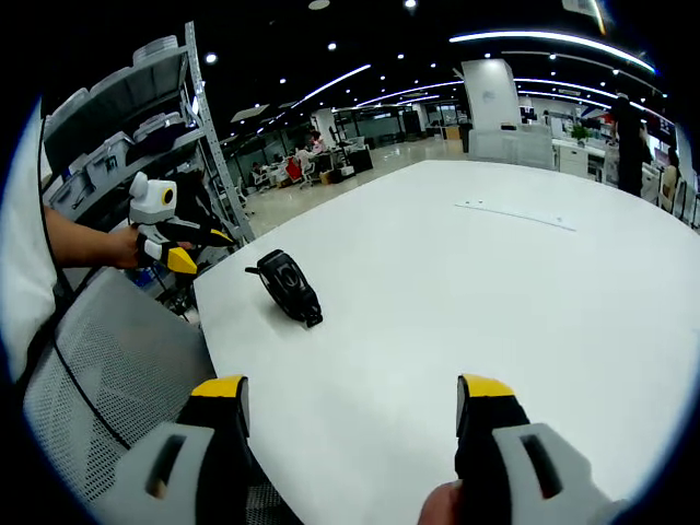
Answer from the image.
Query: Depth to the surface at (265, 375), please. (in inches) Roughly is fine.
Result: 9 inches
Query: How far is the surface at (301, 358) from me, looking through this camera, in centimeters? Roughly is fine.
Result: 25 centimeters
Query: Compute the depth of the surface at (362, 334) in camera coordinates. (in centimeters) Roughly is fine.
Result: 26 centimeters
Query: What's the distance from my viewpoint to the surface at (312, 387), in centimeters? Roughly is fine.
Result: 21 centimeters
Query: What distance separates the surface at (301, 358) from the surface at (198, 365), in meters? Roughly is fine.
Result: 0.16 meters
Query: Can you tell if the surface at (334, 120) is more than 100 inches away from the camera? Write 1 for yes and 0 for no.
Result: 1
